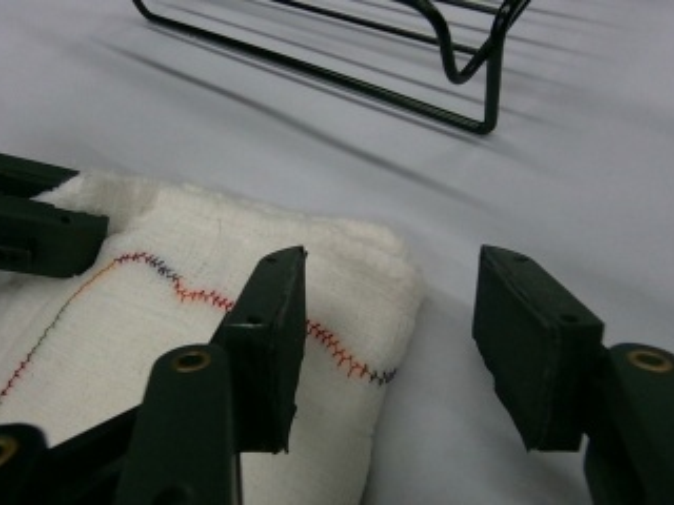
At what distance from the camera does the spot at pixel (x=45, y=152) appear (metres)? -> 0.206 m.
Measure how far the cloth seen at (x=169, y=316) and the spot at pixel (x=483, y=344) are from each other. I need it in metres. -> 0.073 m.
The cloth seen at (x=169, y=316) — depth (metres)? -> 0.112 m.
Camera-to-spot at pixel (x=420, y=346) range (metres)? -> 0.122 m.
